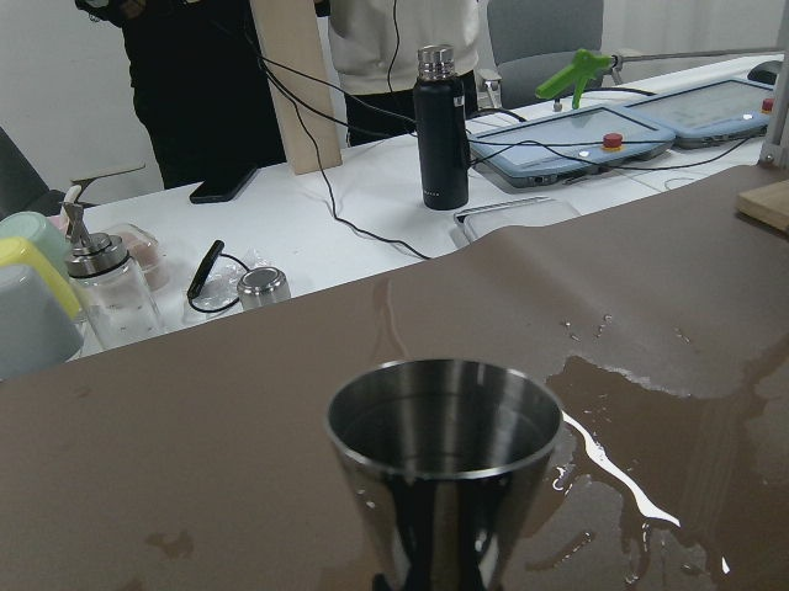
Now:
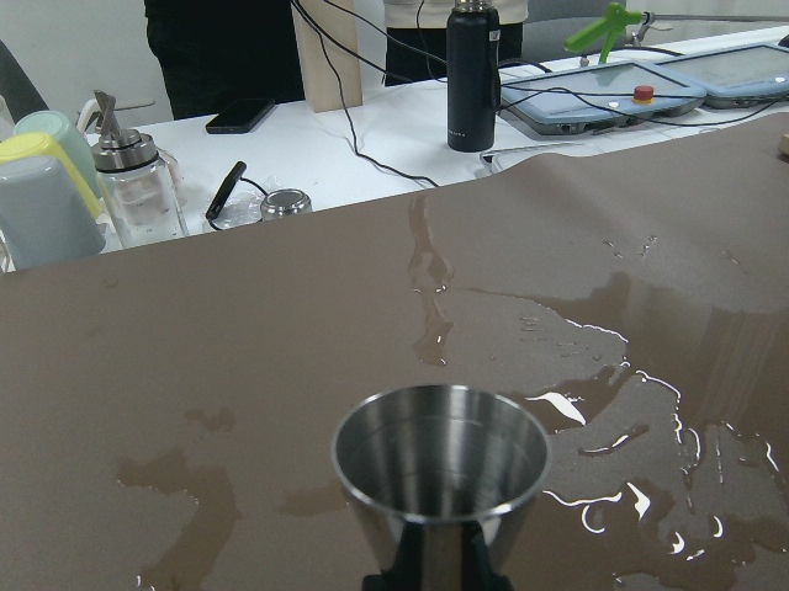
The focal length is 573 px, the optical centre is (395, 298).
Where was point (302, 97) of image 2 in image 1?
[284, 160]
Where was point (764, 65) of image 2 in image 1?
[734, 102]
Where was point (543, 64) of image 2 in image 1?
[516, 112]
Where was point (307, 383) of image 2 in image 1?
[265, 499]
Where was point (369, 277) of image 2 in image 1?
[331, 374]
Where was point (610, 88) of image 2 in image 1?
[581, 135]
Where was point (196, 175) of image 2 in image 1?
[179, 250]
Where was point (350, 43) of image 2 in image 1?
[326, 109]
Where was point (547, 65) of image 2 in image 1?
[521, 113]
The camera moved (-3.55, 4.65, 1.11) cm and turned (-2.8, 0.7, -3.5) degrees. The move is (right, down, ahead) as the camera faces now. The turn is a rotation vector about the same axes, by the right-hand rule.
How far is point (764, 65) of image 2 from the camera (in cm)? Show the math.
Same point in image 1: (734, 102)
Lens distortion: small
Without the rotation = (734, 102) rotated by (2.8, -0.7, 3.5) degrees = (743, 93)
Parallax in y = 93 − 65 = 28 px
Pixels from centre = 93 − 298 = -205 px
Depth = (focal length × move down − pixels from centre × move ahead) ÷ parallax = (573 × 4.65 − (-205) × 1.11) ÷ 28 = (2664.45 − (-227.55)) ÷ 28 = 2892 ÷ 28 = 103.3 cm
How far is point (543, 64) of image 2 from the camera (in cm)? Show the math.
Same point in image 1: (516, 112)
Lens distortion: small
Without the rotation = (516, 112) rotated by (2.8, -0.7, 3.5) degrees = (523, 89)
Parallax in y = 89 − 64 = 25 px
Pixels from centre = 89 − 298 = -209 px
Depth = (focal length × move down − pixels from centre × move ahead) ÷ parallax = (573 × 4.65 − (-209) × 1.11) ÷ 25 = (2664.45 − (-231.99)) ÷ 25 = 2896.44 ÷ 25 = 115.9 cm
